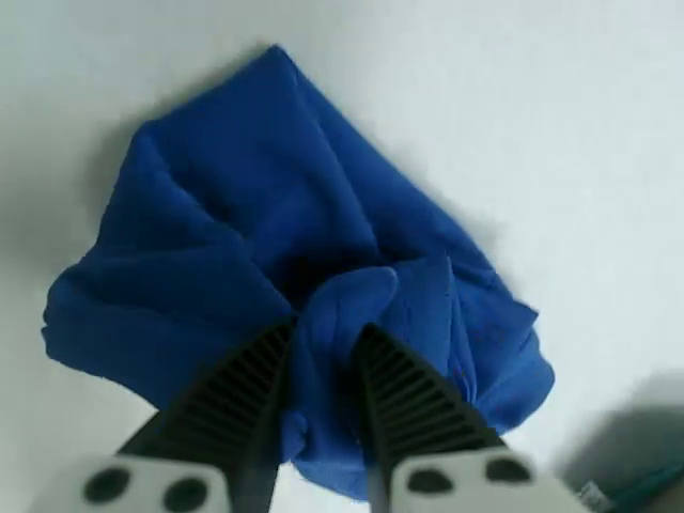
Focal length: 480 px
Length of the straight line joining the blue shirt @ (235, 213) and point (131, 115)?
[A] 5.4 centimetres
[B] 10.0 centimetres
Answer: A
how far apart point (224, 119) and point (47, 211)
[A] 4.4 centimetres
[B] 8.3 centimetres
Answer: B
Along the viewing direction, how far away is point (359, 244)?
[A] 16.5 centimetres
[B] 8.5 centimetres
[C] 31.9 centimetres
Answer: A
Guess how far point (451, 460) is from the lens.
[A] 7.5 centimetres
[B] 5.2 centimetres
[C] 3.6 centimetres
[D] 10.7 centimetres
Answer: A
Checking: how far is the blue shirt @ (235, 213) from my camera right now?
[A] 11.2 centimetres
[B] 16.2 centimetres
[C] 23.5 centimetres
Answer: B
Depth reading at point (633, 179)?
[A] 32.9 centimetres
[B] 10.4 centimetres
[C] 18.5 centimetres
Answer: C
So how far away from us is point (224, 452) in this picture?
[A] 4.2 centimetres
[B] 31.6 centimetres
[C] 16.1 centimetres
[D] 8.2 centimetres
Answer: D
